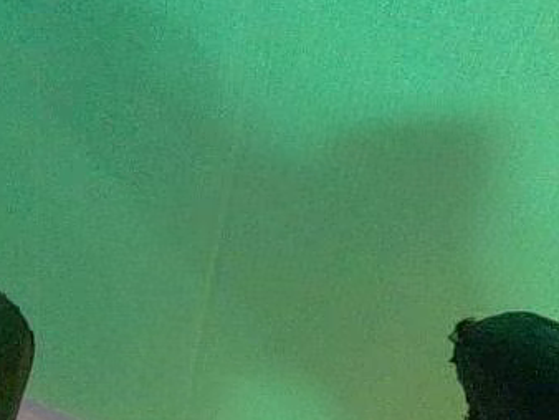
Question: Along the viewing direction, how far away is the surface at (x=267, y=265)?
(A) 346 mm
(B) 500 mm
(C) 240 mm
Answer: C

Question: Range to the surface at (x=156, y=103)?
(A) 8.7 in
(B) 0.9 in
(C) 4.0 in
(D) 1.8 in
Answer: A

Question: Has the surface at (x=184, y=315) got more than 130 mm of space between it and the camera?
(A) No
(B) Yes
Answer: B

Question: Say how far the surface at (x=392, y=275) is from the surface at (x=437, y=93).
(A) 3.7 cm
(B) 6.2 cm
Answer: B

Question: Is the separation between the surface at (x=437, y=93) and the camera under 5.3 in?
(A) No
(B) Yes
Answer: A

